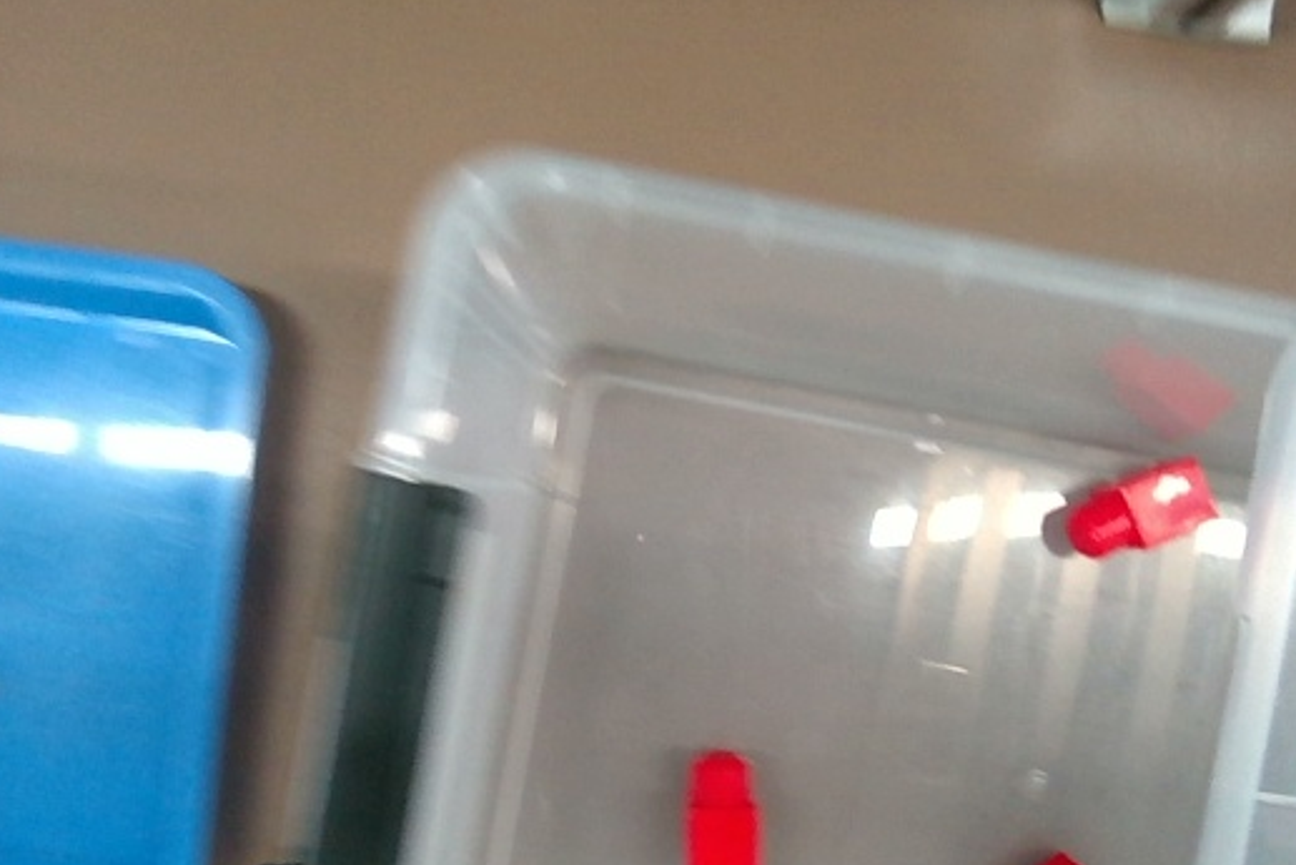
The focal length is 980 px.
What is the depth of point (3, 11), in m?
0.451
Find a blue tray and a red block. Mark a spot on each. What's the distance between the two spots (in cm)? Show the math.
Blue tray: at (53, 404), depth ≈ 45.6 cm
Red block: at (723, 813), depth ≈ 42.6 cm
Offset in the image plane ≈ 36.4 cm
Depth offset = 45.6 − 42.6 = 3.0 cm
Distance = √(offset in the image plane² + depth offset²) = √(36.4² + 3.0²) = 36.5 cm
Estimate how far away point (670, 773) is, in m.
0.465
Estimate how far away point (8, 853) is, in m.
0.463
